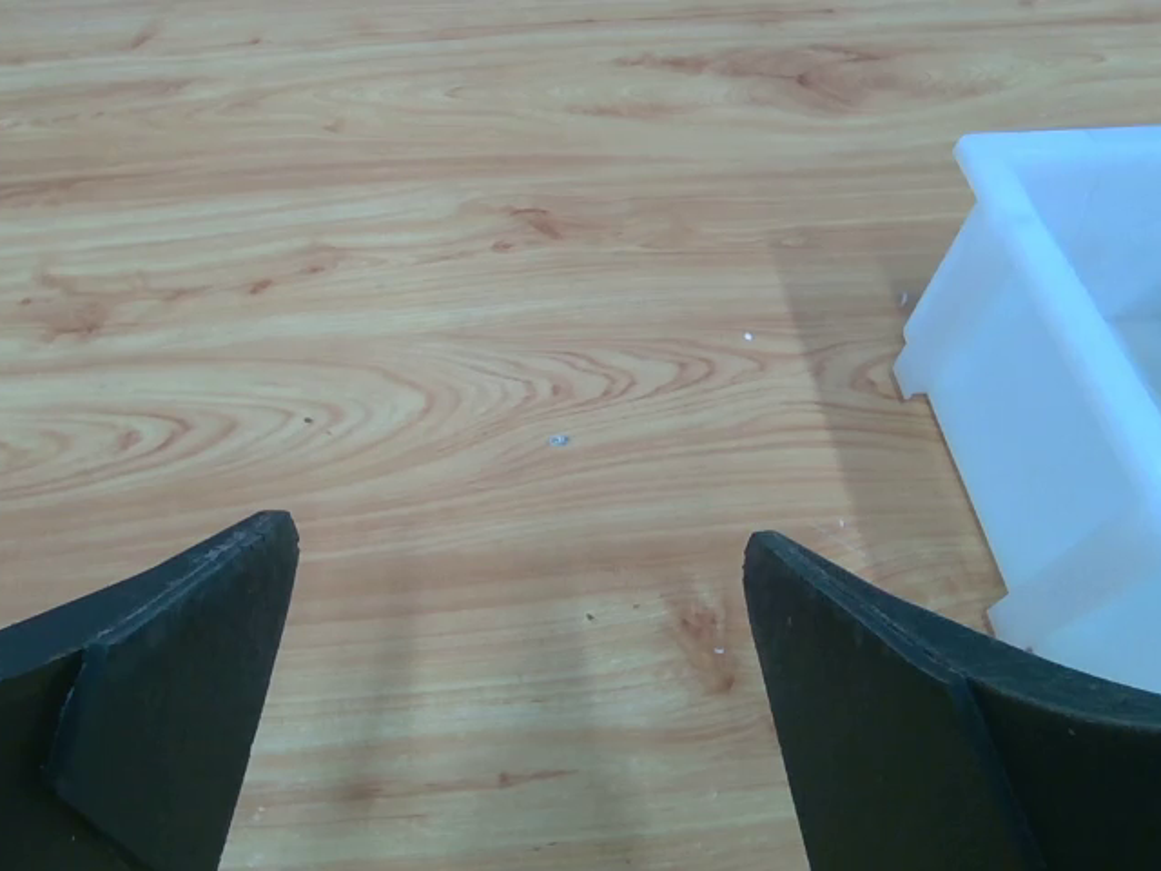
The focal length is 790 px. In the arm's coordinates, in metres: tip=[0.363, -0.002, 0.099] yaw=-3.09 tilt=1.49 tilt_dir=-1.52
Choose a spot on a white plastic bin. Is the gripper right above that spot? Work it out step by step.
White plastic bin: pixel (1089, 358)
Spot straight below the gripper: (535, 689)
Error right in the image: about 0.132 m
Error up in the image: about 0.051 m
Image right, in the arm's axes = (cos(yaw), sin(yaw)) = (cos(-3.09), sin(-3.09)) = (-0.999, -0.052)
Image up, in the arm's axes = (-sin(yaw), cos(yaw)) = (0.052, -0.999)
Move = error right * image right + error up * image up = 0.132 * (-0.999, -0.052) + 0.051 * (0.052, -0.999) = (-0.129, -0.058) m
New position = tip + move = (0.363, -0.002) + (-0.129, -0.058) = (0.234, -0.060) m
Length of the move = sqrt((-0.129)^2 + (-0.058)^2) = 0.141 m
Lined up (within 0.02 m)? 0.141 >= 0.02, so no
